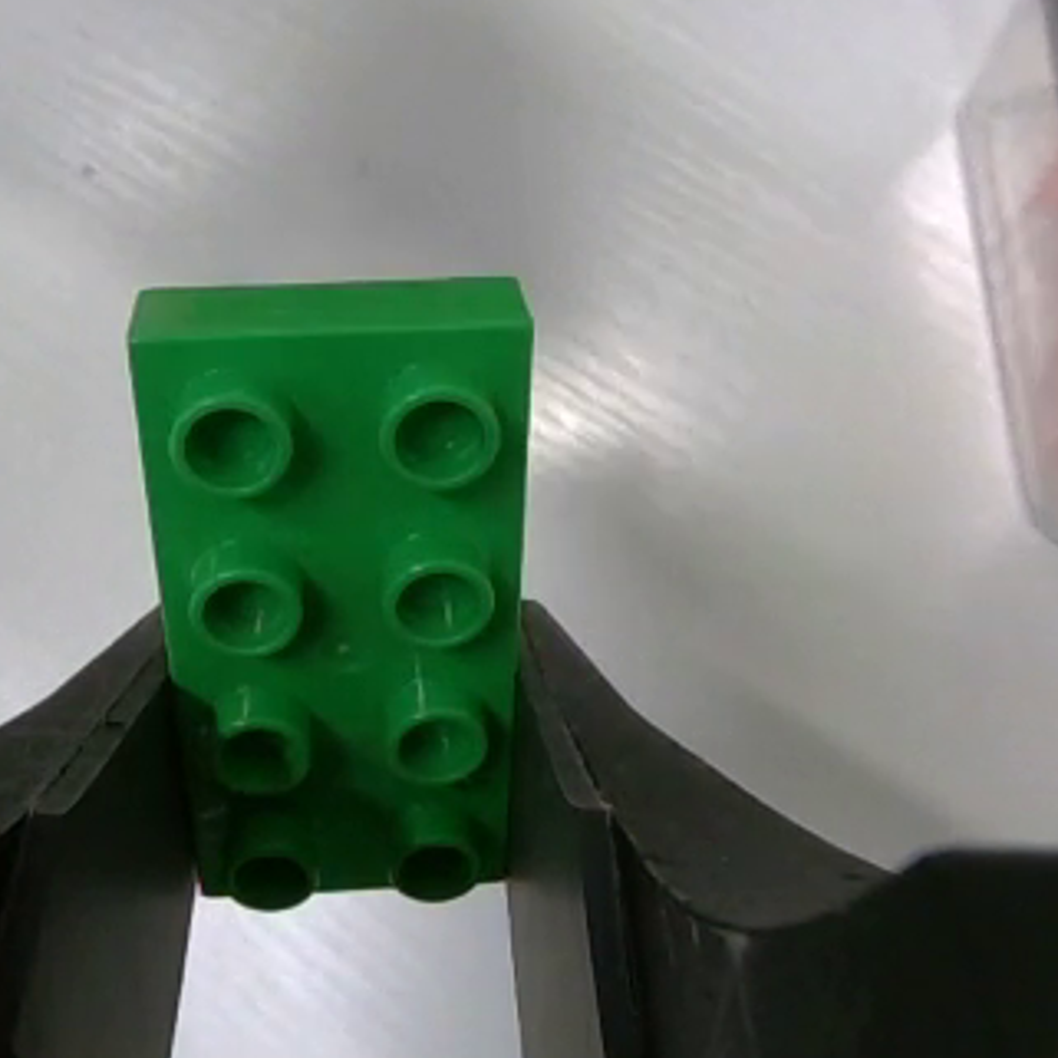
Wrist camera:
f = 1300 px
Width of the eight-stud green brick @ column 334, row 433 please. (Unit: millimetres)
About 32 mm across.
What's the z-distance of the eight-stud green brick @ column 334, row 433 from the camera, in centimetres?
Close to 10.9 cm.
